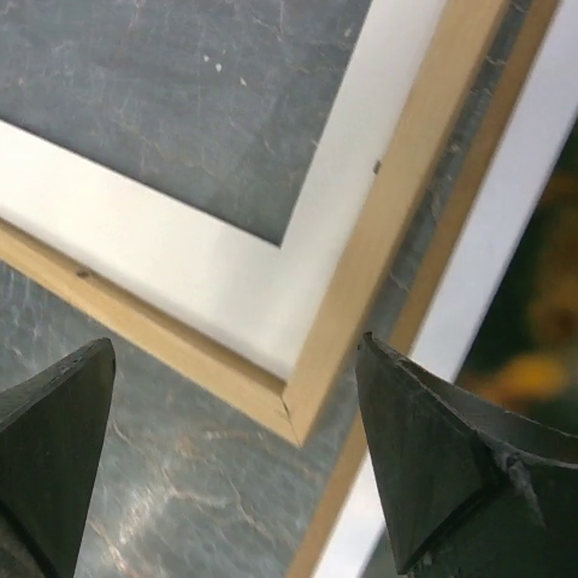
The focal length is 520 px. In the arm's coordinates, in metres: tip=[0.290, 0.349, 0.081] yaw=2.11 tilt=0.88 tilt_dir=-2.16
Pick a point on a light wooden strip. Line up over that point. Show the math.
Light wooden strip: at (385, 201)
Where the gripper would land: (309, 317)
Error right in the picture ≈ 0.030 m
Error up in the picture ≈ 0.044 m
Picture right, in the arm's axes = (cos(yaw), sin(yaw)) = (cos(2.11), sin(2.11)) = (-0.513, 0.858)
Picture up, in the arm's axes = (-sin(yaw), cos(yaw)) = (-0.858, -0.513)
Move = error right × picture right + error up × picture up = 0.030 × (-0.513, 0.858) + 0.044 × (-0.858, -0.513) = (-0.053, 0.003) m
Goal = tip + move = (0.290, 0.349) + (-0.053, 0.003) = (0.237, 0.352) m
Length of the move = √((-0.053)² + 0.003²) = 0.053 m
Already lined up (within 0.02 m)? 0.053 ≥ 0.02, so no
